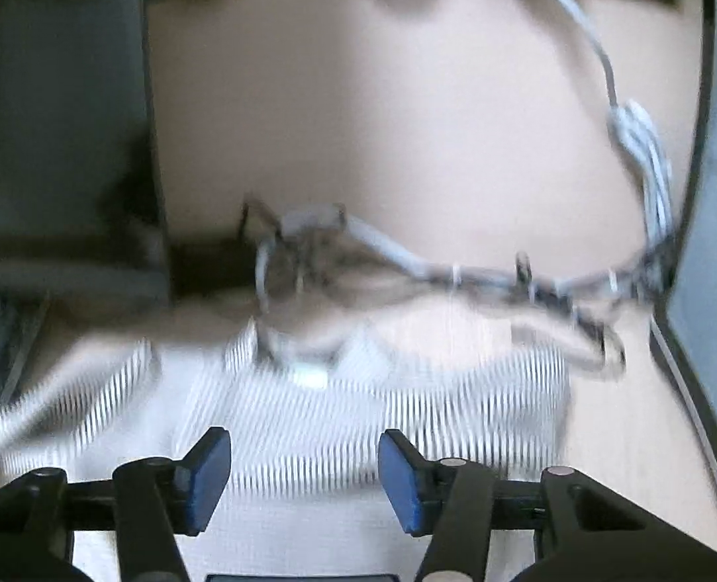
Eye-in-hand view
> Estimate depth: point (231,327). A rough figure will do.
16 inches
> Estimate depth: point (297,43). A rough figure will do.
16 inches
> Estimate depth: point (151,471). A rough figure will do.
3 inches
